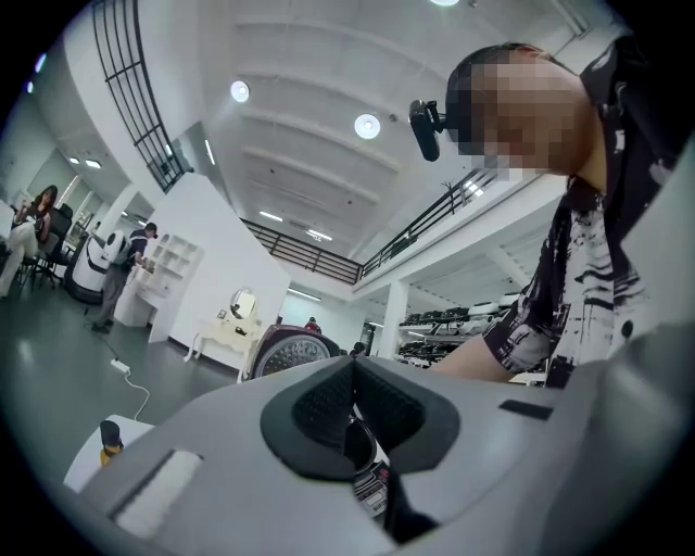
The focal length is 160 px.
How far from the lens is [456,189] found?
2.161 meters

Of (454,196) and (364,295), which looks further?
(364,295)

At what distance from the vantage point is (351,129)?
3809mm

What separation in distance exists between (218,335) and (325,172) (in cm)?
581.9

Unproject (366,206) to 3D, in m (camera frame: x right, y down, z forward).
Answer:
(0.678, -2.781, 6.268)

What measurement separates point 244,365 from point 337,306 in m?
4.087

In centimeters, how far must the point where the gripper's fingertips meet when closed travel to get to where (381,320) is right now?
666.2

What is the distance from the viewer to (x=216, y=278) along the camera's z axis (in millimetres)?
2640

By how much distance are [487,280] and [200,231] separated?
18.676ft

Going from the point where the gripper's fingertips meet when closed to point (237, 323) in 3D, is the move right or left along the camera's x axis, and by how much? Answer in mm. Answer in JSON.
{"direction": "left", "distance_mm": 2033}

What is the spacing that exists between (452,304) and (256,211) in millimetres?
9766

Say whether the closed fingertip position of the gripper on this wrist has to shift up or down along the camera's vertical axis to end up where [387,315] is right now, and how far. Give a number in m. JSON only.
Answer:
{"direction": "down", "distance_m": 0.623}

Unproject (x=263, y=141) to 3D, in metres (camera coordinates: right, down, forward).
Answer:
(-3.056, -4.784, 4.466)

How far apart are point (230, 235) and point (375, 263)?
3.901m

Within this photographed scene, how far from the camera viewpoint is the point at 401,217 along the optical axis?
17.001 feet

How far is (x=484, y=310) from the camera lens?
1.256 metres

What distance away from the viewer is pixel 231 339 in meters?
2.162

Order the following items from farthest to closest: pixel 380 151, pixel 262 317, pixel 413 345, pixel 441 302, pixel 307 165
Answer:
1. pixel 307 165
2. pixel 380 151
3. pixel 441 302
4. pixel 262 317
5. pixel 413 345

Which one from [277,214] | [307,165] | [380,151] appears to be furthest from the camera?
[277,214]

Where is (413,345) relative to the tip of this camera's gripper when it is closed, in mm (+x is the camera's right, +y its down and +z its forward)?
(904, 947, 2059)

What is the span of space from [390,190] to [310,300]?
4.787 metres

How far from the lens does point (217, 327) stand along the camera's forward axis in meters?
2.255

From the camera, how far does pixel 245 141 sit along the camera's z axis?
4465 mm

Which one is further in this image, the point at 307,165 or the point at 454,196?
the point at 307,165

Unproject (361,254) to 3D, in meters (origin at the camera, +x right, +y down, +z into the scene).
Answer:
(0.542, -1.018, 7.661)

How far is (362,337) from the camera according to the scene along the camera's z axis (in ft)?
20.472

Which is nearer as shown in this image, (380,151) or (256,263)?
(256,263)
